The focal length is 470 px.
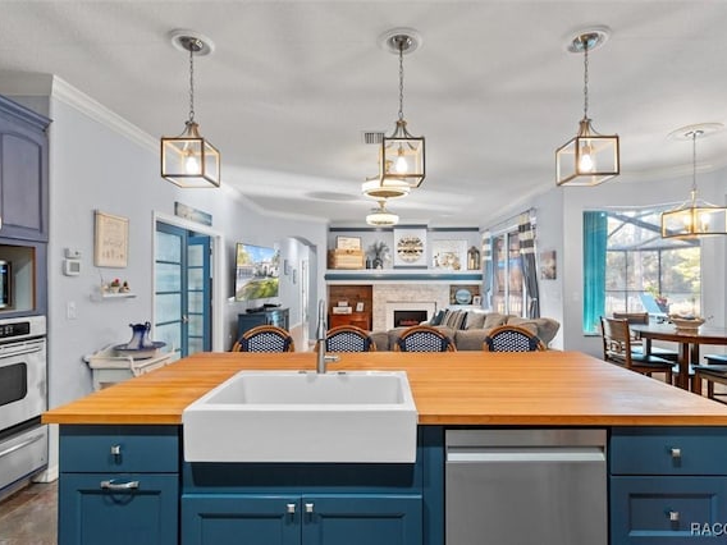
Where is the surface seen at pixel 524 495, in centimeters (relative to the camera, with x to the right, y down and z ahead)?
(50, 69, 144)

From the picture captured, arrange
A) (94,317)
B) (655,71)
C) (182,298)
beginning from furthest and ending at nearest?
1. (182,298)
2. (94,317)
3. (655,71)

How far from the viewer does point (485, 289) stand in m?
9.57

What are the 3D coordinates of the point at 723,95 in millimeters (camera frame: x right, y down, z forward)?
(2434, -1197, 3101)

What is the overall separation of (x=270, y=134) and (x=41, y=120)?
1.63 m

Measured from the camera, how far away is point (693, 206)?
4.13m

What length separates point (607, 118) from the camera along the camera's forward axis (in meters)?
3.56

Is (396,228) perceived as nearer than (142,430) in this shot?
No

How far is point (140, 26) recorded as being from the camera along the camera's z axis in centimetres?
228

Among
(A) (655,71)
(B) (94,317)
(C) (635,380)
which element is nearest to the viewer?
(C) (635,380)

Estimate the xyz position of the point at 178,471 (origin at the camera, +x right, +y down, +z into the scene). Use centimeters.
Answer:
(-57, 62, 147)

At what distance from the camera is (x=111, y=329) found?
11.5 feet

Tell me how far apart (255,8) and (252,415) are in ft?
5.82

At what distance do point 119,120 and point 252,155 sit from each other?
4.33 feet

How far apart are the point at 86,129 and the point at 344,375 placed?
2608 mm

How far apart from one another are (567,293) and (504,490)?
4.69m

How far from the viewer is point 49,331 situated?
113 inches

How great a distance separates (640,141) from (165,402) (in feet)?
14.5

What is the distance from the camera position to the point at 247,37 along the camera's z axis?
2.38m

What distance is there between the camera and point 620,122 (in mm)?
3654

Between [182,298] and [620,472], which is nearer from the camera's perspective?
[620,472]

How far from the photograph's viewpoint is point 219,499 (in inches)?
57.5

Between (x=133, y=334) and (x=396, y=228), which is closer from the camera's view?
(x=133, y=334)
